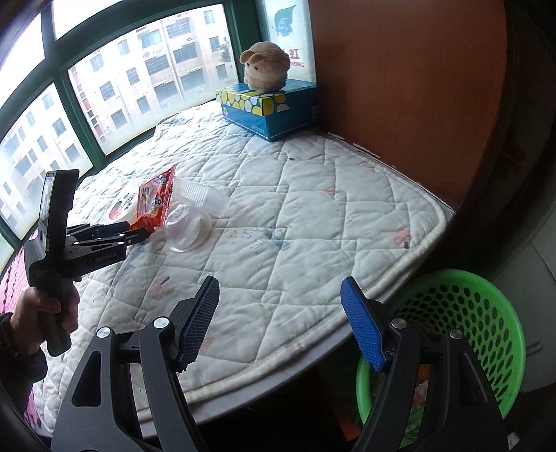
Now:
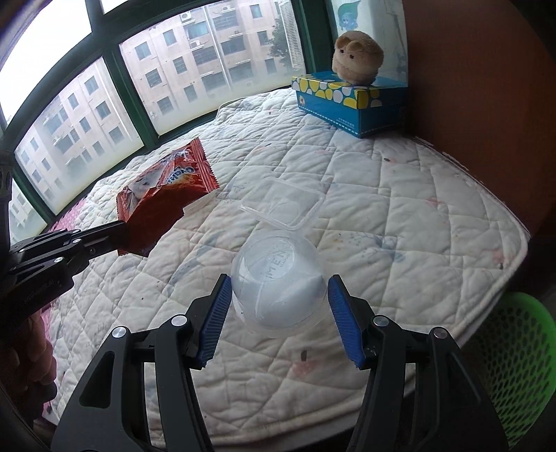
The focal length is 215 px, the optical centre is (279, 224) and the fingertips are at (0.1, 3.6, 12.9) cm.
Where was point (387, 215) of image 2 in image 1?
[279, 209]
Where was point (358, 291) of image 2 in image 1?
[244, 277]
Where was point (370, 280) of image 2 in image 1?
[256, 267]
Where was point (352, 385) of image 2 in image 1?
[242, 358]
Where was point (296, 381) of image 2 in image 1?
[200, 355]
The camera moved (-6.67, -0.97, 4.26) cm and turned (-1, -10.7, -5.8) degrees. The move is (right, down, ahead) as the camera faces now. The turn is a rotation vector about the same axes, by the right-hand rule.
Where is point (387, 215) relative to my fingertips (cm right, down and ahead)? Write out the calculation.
Same point in image 1: (279, 209)
Lens distortion: too large to triangulate
Depth by eye ≈ 21.3 cm
Right of the camera ≈ 11.7 cm
Down from the camera ≈ -1.0 cm
From the fingertips = (right, down, depth) − fingertips = (11.7, -1.0, 21.3) − (0.1, 3.6, 12.9) = (11.6, -4.6, 8.4) cm
If I closed now, would that point be between the fingertips? no
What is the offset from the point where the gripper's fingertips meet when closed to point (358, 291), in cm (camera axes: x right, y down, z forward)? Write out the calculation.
Same point in image 1: (244, 277)
Lens distortion: too large to triangulate
Depth by eye ≈ 16.9 cm
Right of the camera ≈ 6.7 cm
Down from the camera ≈ 5.8 cm
From the fingertips = (right, down, depth) − fingertips = (6.7, 5.8, 16.9) − (0.1, 3.6, 12.9) = (6.6, 2.2, 4.0) cm
If I closed now, would that point be between the fingertips? no
